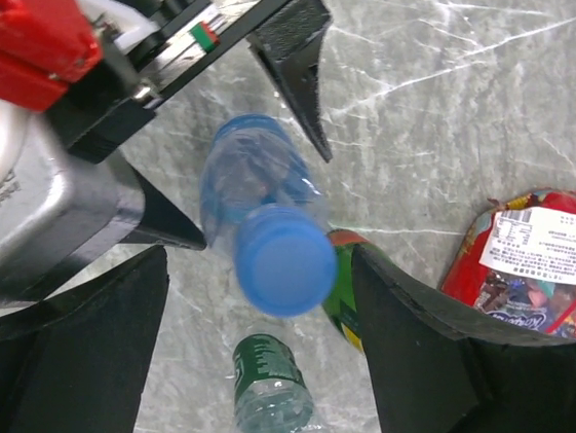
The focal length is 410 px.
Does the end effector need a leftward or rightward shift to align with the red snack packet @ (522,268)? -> right
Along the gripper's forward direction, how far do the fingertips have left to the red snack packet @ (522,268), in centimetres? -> 9.7 cm
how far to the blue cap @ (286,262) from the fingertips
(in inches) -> 1.0 in
